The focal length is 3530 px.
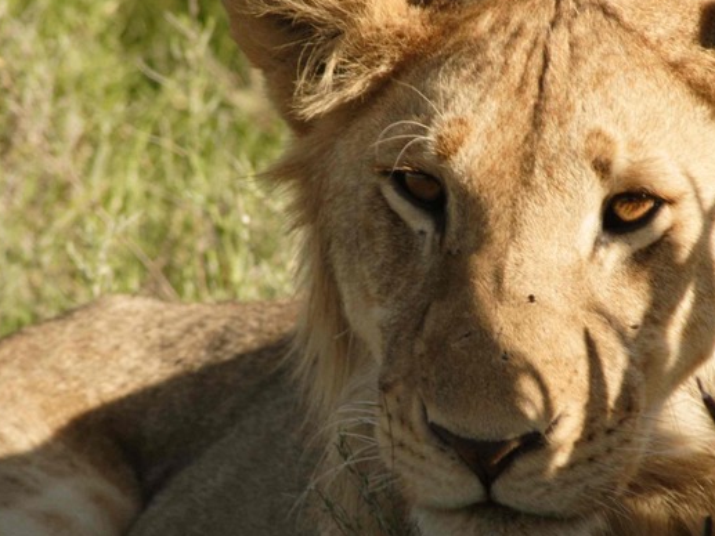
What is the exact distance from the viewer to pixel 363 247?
630 centimetres

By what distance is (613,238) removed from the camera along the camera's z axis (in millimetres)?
5798

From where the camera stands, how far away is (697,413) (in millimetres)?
5937

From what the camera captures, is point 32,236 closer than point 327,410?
No

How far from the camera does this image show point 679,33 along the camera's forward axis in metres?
6.14

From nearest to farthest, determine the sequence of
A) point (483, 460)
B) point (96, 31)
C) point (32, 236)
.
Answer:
1. point (483, 460)
2. point (32, 236)
3. point (96, 31)

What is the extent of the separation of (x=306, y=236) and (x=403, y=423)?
4.52 ft

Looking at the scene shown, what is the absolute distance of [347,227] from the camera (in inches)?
253

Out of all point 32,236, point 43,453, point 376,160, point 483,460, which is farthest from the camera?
point 32,236

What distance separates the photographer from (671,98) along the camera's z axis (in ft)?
19.5

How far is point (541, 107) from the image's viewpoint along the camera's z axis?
5.83 metres

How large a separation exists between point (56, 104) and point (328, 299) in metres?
6.11

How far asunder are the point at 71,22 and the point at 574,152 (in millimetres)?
8134

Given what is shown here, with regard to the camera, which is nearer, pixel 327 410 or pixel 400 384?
pixel 400 384

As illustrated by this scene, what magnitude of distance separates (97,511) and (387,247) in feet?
9.21

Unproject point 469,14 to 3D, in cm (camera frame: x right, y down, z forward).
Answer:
(20, -46, 637)

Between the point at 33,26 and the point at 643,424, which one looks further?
the point at 33,26

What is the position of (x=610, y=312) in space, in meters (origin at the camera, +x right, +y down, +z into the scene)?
(0.41, 0.07, 5.69)

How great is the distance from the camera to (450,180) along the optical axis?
5.86m

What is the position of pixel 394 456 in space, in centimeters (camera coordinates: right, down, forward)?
(6, 30, 566)

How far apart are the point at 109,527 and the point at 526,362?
147 inches

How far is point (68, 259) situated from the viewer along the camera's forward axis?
38.6 feet

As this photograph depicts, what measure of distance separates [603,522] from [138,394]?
372 cm
